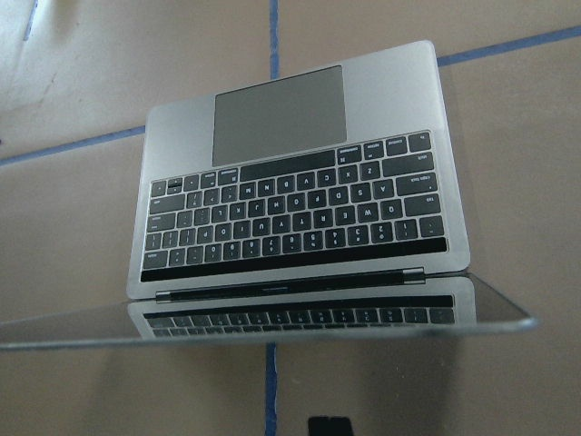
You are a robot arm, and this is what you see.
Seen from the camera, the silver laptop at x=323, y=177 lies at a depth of 0.369 meters.
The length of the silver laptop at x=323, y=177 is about 0.303 meters.
